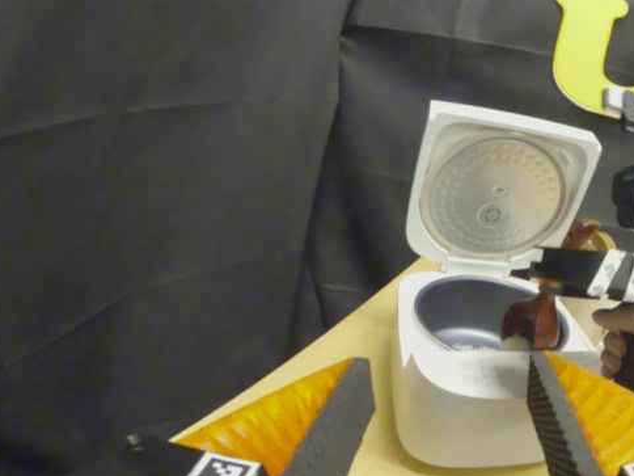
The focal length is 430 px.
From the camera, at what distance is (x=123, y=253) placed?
1.437 feet

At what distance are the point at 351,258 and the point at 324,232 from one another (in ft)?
0.215

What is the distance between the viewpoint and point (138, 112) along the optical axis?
38.0cm

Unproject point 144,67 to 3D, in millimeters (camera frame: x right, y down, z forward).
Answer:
(-184, -175, 360)

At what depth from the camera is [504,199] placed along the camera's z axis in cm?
25.9

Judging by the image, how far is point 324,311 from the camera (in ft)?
2.517

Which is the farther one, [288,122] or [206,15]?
[288,122]

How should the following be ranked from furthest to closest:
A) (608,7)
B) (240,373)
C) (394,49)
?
(240,373) > (394,49) > (608,7)

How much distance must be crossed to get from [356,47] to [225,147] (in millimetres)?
243

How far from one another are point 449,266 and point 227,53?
34.8cm

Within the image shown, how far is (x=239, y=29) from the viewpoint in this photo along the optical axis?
1.354ft

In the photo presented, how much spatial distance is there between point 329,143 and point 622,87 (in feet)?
1.373

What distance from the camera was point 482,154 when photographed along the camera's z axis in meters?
0.242

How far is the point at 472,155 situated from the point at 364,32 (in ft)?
1.239

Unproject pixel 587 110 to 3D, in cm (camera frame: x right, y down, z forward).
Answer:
(31.1, -16.8, 39.2)

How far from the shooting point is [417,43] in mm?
480

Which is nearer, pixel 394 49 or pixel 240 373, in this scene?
pixel 394 49

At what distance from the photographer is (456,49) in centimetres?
45.3

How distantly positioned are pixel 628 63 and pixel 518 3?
0.162 metres

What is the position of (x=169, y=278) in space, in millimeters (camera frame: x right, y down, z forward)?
(-187, 60, 500)

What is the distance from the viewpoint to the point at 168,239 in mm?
477

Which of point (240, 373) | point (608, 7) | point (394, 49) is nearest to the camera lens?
point (608, 7)
